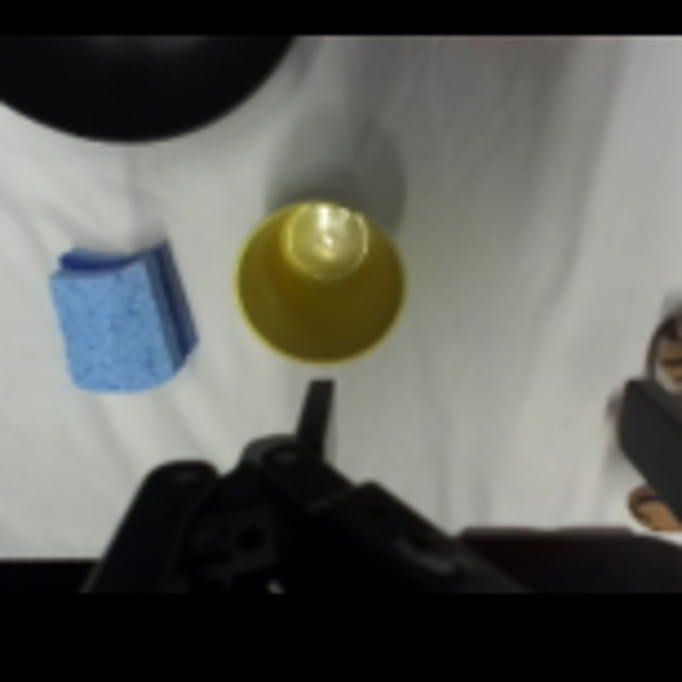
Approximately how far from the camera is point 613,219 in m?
0.306

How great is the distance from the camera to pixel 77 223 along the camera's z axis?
322 millimetres

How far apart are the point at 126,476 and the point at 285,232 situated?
21.4cm

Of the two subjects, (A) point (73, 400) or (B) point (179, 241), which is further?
(A) point (73, 400)

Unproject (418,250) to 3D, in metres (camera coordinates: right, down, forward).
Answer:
(0.047, -0.055, 0.318)

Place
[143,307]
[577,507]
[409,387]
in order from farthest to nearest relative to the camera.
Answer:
[577,507] → [409,387] → [143,307]

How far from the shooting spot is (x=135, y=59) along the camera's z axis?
280 millimetres

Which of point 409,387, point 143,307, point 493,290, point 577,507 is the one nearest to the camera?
point 143,307

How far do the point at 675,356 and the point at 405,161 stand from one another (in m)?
0.205

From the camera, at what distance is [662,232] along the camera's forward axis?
30.8 cm

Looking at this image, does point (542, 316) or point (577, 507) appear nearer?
point (542, 316)

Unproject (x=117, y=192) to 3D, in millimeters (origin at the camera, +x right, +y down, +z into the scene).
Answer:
(-126, -85, 314)

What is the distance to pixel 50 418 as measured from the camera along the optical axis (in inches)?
14.89

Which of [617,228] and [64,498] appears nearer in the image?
[617,228]

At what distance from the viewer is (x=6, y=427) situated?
382mm

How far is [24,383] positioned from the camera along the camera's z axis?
0.368 meters

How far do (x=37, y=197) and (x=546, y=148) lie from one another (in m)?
0.290

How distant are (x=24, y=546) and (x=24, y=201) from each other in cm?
26.1

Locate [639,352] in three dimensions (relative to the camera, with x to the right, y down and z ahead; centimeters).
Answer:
(19.8, 0.8, 34.0)

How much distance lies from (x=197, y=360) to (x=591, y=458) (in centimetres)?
28.3

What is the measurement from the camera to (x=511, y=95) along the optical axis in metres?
0.282

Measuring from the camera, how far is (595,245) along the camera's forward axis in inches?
12.31

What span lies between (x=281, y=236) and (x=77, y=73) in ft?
0.408
